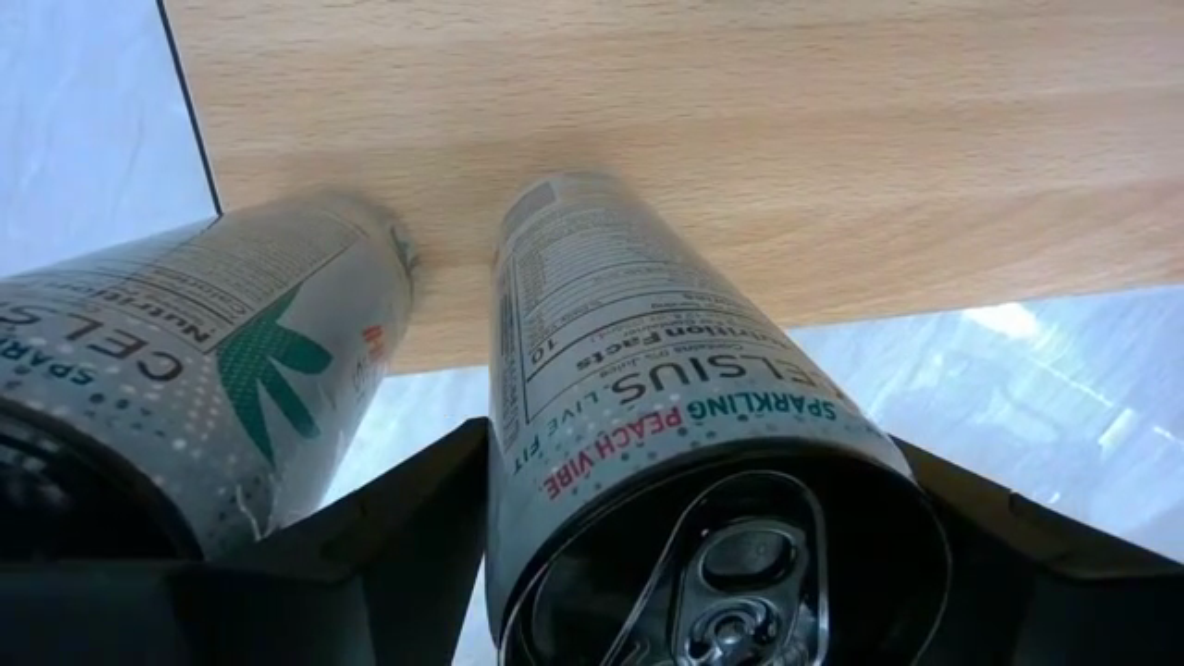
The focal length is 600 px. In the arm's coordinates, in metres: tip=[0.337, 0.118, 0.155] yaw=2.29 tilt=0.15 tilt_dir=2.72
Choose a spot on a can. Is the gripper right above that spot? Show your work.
Can: at (716, 535)
Where the gripper would land: (652, 444)
Error right in the picture ≈ -0.001 m
Error up in the picture ≈ 0.006 m (measured in the arm's xy plane; from this camera angle, the point appears below the landing spot)
Picture right, in the arm's axes = (cos(yaw), sin(yaw)) = (cos(2.29), sin(2.29)) = (-0.659, 0.752)
Picture up, in the arm's axes = (-sin(yaw), cos(yaw)) = (-0.752, -0.659)
Move = error right × picture right + error up × picture up = -0.001 × (-0.659, 0.752) + 0.006 × (-0.752, -0.659) = (-0.004, -0.005) m
Target = tip + move = (0.337, 0.118) + (-0.004, -0.005) = (0.333, 0.113) m
Length of the move = √((-0.004)² + (-0.005)²) = 0.006 m
Lined up (within 0.02 m)? 0.006 < 0.02, so yes
